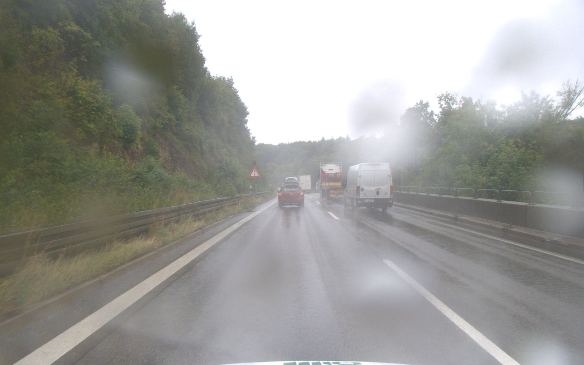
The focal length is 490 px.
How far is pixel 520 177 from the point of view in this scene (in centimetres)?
2218

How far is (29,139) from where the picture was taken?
16.4 m

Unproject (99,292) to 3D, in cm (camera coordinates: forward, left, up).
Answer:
(661, 266, -145)

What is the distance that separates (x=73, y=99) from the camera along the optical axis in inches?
808

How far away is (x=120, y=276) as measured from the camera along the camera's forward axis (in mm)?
7849

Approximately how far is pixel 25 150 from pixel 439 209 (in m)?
18.9

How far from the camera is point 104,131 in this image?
80.4 ft

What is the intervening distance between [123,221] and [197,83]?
1747 inches

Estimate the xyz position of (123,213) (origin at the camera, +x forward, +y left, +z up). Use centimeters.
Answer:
(1025, 362, -67)

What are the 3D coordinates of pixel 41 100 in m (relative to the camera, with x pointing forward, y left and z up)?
(19.01, 9.90, 2.91)

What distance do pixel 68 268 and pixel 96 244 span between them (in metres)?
1.85

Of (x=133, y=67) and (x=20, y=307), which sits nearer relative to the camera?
(x=20, y=307)

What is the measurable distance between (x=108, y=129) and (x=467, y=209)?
58.8ft

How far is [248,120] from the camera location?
48.8 m

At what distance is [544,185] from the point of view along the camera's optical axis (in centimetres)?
2435

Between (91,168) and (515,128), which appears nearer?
(91,168)

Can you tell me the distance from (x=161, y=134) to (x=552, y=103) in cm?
3278

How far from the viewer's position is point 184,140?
44.1 m

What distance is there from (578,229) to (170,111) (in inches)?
1485

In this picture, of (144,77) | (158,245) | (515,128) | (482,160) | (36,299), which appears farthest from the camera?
(144,77)

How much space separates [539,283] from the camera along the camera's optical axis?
7643mm

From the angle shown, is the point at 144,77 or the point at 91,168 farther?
the point at 144,77

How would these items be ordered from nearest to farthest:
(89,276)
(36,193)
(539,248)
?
1. (89,276)
2. (539,248)
3. (36,193)
